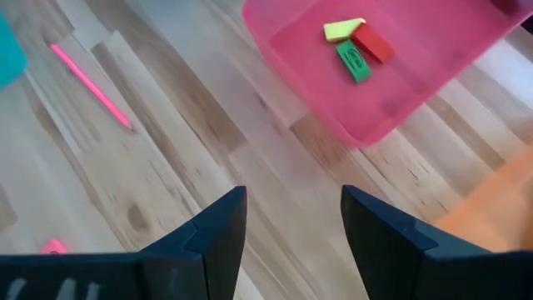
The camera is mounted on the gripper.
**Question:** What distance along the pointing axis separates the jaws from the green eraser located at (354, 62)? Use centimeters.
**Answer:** 22.4 cm.

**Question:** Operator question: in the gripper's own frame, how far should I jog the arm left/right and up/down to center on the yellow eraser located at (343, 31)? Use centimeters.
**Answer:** 7.3 cm right and 7.5 cm up.

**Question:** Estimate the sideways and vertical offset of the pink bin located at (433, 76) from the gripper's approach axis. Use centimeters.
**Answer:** 17.1 cm right and 2.8 cm up.

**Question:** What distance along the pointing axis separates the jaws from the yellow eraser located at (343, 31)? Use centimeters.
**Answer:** 24.4 cm.

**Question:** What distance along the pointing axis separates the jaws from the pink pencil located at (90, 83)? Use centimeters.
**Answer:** 25.2 cm.

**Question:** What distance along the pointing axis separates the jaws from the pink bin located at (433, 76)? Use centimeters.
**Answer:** 21.5 cm.

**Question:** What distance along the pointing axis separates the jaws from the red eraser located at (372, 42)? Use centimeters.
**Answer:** 23.0 cm.

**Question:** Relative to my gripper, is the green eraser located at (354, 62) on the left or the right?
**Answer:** Right.

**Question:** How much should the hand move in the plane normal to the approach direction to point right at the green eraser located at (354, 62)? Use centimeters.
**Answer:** 8.3 cm right and 4.2 cm up.

